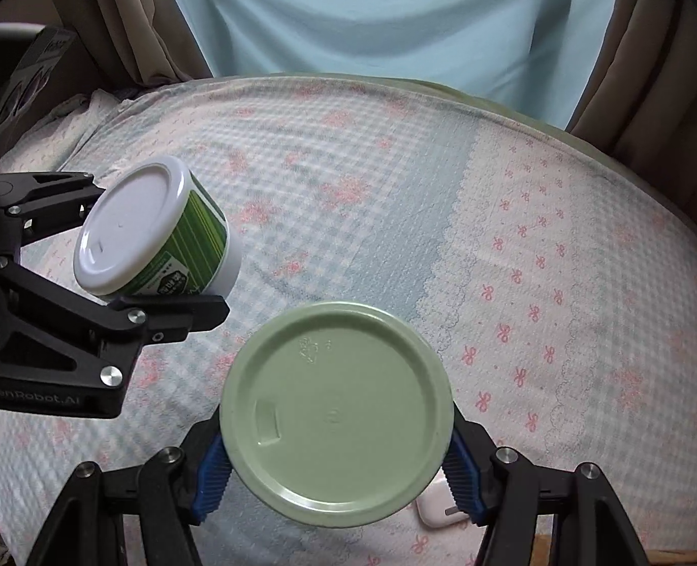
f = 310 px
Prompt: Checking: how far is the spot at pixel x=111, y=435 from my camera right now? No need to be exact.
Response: 8 inches

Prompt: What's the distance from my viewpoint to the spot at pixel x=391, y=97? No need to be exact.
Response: 16 inches

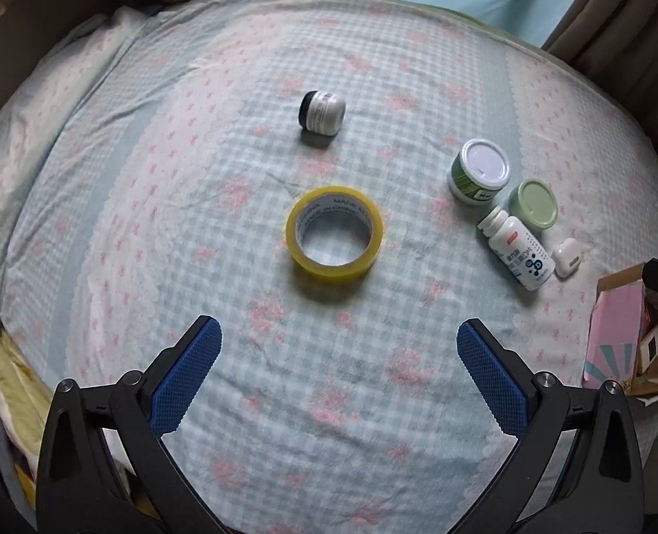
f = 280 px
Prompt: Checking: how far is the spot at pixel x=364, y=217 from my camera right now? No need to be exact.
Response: 11 inches

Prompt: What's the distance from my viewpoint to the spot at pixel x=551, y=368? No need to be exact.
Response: 10 inches

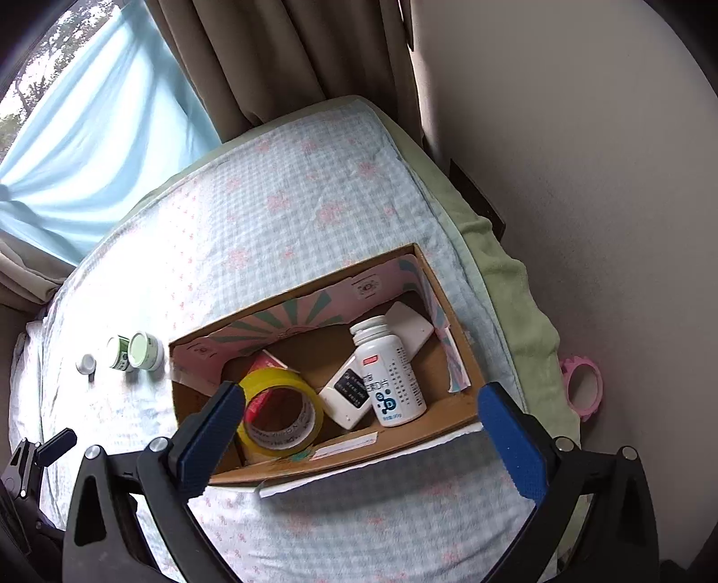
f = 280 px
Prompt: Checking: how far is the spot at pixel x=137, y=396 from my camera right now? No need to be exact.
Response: 14 inches

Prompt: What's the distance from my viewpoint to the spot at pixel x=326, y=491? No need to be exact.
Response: 10 inches

